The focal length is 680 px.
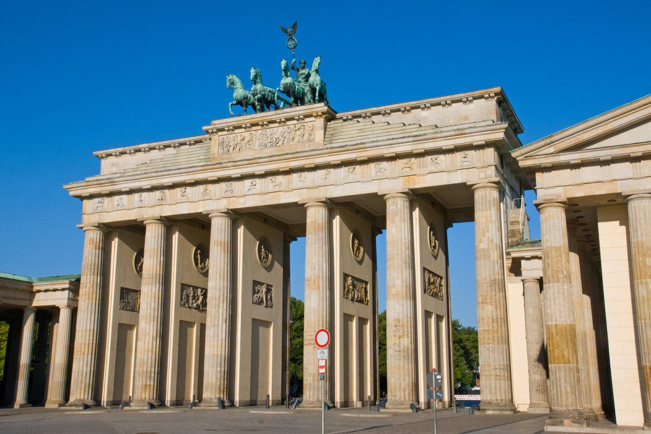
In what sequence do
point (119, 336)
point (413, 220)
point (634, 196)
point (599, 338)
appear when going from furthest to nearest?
point (119, 336), point (413, 220), point (599, 338), point (634, 196)

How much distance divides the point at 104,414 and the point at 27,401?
1556cm

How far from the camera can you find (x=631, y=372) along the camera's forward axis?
22.2 metres

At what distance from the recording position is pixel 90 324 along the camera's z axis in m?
40.4

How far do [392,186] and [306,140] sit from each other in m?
6.16

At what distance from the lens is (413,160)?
34.8m

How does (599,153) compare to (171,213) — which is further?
(171,213)

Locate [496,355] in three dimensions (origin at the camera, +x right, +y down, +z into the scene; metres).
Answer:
(7.77, 6.29, 30.83)

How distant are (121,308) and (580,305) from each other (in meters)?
28.5

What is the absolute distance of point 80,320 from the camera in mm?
40469

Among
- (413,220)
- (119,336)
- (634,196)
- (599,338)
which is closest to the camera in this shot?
(634,196)

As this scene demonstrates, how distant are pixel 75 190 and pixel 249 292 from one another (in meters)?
13.1

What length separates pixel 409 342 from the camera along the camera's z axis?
3278 cm

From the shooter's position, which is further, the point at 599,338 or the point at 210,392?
the point at 210,392

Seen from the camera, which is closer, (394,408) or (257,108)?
(394,408)

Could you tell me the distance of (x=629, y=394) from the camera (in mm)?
22047

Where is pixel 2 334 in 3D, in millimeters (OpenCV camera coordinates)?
(-30815, 11274, 64875)

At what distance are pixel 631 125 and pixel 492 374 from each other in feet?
44.0

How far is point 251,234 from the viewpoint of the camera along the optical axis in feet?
133

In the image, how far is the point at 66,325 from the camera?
43688 millimetres

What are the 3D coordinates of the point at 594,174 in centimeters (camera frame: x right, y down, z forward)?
(901, -141, 2272)

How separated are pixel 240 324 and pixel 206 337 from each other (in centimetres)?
215

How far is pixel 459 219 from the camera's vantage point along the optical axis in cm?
4150
